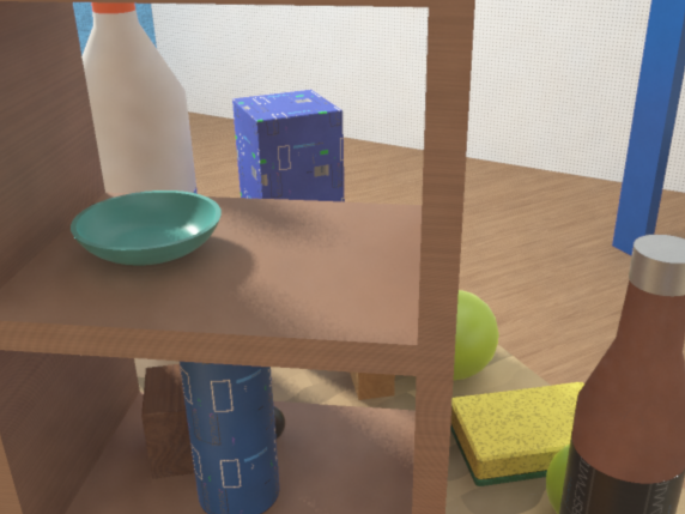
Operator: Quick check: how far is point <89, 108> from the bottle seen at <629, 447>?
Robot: 38.6 cm
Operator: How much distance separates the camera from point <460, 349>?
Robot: 61.1 cm
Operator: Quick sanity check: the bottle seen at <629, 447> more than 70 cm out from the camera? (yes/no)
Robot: no
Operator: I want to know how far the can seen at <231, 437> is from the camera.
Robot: 45.7 cm
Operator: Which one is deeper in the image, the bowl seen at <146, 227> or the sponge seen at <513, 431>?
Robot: the sponge
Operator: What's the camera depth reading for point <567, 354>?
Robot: 202.6 cm
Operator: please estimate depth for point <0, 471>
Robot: 43.8 cm
